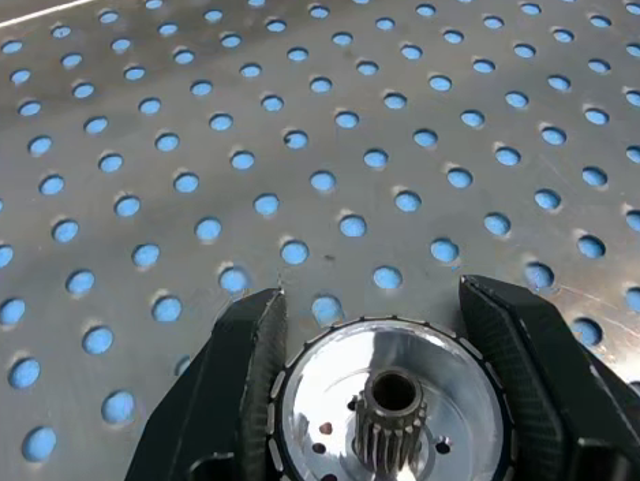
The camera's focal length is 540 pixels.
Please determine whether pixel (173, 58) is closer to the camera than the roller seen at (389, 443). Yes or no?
no
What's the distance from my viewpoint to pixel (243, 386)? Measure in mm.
75 millimetres
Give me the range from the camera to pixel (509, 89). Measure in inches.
6 inches
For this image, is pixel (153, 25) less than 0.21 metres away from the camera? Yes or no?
yes
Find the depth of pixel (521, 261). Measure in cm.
12 centimetres
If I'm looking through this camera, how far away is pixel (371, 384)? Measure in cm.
8 centimetres
